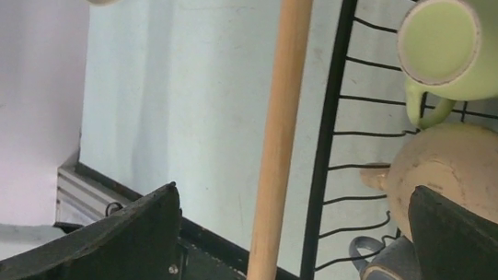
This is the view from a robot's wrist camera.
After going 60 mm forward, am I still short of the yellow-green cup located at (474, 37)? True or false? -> True.
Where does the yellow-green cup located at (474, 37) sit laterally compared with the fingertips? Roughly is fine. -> Right by 105 mm.
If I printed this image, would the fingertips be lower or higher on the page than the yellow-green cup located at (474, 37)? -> Lower.
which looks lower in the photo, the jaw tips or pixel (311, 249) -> Pixel (311, 249).
